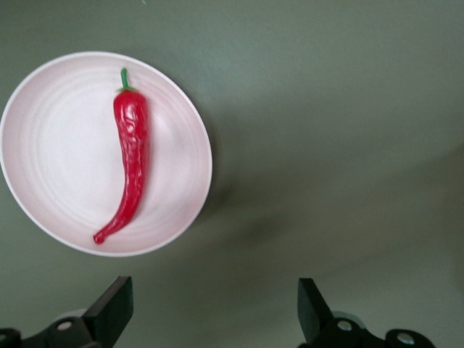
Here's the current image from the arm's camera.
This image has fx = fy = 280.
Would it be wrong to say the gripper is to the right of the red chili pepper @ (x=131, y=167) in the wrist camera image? no
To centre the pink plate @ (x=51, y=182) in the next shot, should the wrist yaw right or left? left
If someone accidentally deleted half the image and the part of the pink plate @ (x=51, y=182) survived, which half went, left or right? right
